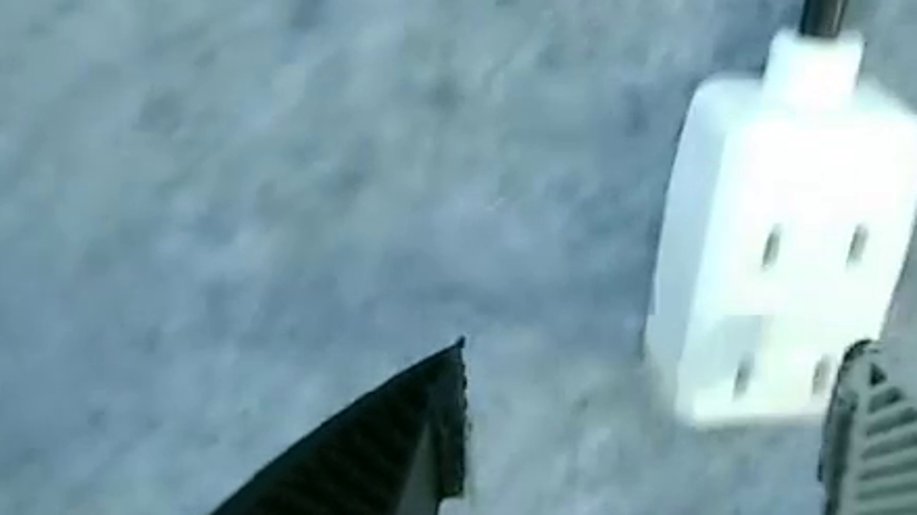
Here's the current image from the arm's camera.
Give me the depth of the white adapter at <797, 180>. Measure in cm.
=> 12.4
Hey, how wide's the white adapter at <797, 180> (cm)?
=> 3.4
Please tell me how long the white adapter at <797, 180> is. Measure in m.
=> 0.058
